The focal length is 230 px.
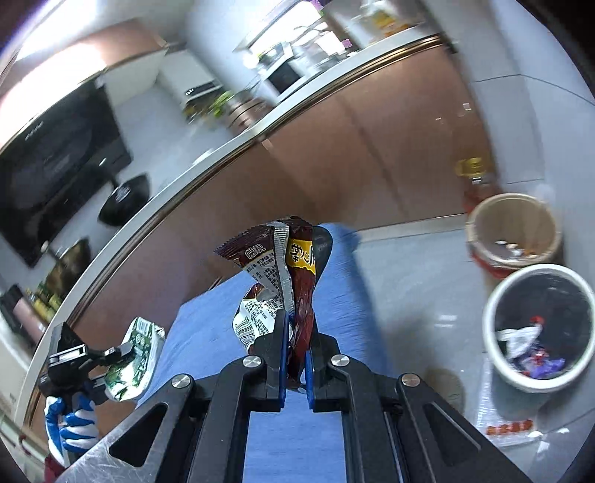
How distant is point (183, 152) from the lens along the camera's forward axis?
4.075 ft

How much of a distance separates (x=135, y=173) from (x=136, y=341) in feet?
4.061

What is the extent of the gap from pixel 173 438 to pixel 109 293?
2.455 feet

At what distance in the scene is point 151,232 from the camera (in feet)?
2.163

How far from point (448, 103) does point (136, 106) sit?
5.570ft

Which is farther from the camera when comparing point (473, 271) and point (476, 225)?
point (473, 271)

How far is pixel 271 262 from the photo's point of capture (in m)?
0.117

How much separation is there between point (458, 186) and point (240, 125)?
4.117 feet

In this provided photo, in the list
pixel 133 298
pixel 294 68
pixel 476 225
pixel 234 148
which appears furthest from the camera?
pixel 294 68

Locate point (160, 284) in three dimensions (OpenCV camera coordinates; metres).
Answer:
(-0.448, 0.086, 0.671)

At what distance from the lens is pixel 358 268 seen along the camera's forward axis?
0.375 m

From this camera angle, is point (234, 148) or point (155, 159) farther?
point (155, 159)

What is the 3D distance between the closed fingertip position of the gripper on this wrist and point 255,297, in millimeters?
39

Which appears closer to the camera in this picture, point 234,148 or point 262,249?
point 262,249

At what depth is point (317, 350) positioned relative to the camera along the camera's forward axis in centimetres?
9.0

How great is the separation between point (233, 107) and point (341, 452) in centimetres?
161.9

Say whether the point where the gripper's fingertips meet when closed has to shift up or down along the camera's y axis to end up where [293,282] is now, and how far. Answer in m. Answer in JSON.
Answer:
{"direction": "up", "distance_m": 0.025}

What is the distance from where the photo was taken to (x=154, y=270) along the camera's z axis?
661mm

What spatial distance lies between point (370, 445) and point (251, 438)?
0.254 m

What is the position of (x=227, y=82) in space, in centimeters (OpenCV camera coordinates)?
(-50.5, -133.3, 129.4)

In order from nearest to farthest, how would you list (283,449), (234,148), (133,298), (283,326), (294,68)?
(283,326)
(283,449)
(133,298)
(234,148)
(294,68)

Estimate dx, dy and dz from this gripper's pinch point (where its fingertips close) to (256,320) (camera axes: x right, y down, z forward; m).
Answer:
(-0.024, 0.002, 0.009)

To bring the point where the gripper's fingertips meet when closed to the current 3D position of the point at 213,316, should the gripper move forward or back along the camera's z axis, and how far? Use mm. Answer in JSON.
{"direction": "forward", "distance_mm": 391}

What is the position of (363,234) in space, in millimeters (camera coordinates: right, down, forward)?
(356, -127, 1140)

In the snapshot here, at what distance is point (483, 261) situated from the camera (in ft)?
1.269

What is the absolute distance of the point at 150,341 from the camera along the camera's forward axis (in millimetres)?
227

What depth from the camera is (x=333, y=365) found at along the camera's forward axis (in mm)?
78
